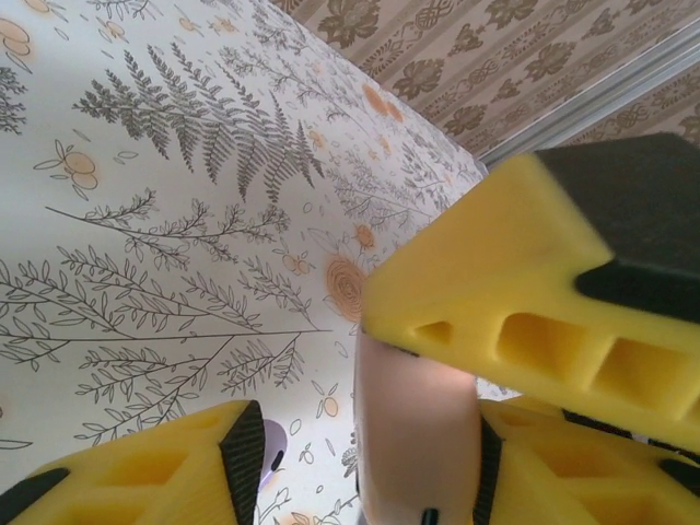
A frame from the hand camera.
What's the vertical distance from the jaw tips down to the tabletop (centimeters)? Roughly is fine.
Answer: 8
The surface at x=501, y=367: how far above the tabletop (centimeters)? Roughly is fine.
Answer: 12
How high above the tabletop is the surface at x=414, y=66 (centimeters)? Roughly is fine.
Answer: 3
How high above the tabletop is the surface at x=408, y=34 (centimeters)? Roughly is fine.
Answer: 5
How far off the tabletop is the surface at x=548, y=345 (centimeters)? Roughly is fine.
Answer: 13
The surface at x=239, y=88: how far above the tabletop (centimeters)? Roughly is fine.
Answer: 0
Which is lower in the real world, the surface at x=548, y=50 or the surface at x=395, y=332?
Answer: surface at x=395, y=332
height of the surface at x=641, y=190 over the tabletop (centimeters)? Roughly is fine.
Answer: 15
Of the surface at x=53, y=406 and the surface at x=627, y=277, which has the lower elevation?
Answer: surface at x=53, y=406
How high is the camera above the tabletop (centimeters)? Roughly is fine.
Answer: 15
